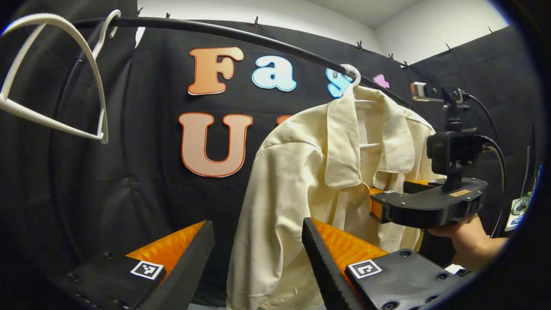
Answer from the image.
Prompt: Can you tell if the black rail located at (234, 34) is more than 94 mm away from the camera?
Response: Yes

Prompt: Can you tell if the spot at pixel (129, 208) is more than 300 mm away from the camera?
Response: Yes

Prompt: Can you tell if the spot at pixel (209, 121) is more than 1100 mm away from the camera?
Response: No

